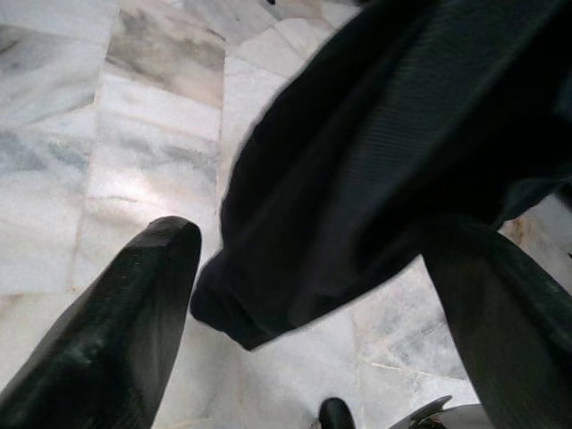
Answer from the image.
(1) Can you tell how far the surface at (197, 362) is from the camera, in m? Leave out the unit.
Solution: 0.679
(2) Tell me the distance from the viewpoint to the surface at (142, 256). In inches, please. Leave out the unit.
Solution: 2.7
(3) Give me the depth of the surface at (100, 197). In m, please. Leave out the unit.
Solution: 0.757
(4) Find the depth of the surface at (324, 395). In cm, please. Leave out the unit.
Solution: 71.4
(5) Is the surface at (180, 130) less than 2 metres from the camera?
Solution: Yes
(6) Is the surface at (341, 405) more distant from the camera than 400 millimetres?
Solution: Yes
